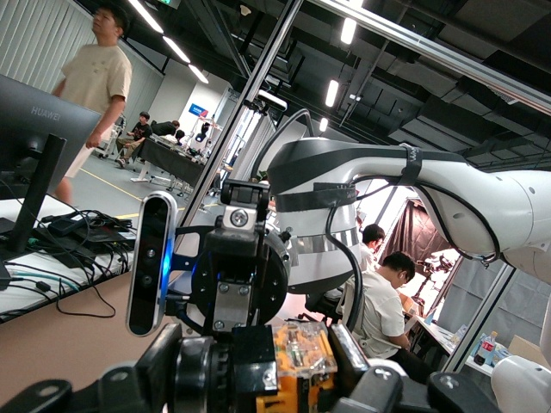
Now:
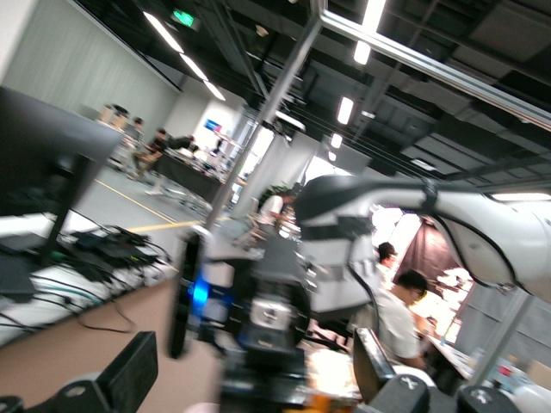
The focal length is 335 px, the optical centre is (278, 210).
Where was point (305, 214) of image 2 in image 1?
[281, 182]
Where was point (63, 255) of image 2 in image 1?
[39, 241]
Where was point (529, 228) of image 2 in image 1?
[512, 195]
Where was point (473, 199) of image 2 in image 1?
[456, 167]
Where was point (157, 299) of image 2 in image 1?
hidden
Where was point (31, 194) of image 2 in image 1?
[2, 179]
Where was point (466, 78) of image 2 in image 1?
[451, 55]
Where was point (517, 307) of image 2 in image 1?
[499, 285]
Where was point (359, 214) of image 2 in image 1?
[339, 182]
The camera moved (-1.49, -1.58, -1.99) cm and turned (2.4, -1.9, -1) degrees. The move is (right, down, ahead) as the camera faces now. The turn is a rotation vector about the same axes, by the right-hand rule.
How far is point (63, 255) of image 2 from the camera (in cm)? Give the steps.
Same point in image 1: (39, 241)
Lens distortion: small
With the camera's turn undone = (39, 241) rotated by (-2.4, 1.9, 1) degrees = (54, 250)
Shift in x = 54 - 63 = -9 px, too small to triangulate
Depth ≈ 100.3 cm
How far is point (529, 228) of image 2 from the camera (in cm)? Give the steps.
Same point in image 1: (512, 195)
Lens distortion: small
With the camera's turn undone = (512, 195) rotated by (-2.4, 1.9, 1) degrees = (529, 213)
Shift in y = 213 - 228 = -15 px
Pixels from centre = 213 - 210 = 3 px
Depth = (focal length * move down - pixels from centre * move ahead) / shift = (335 * (-1.58) - 3 * (-1.99)) / (-15) = (-529.3 - (-5.97)) / (-15) = -523.33 / (-15) = 34.9 cm
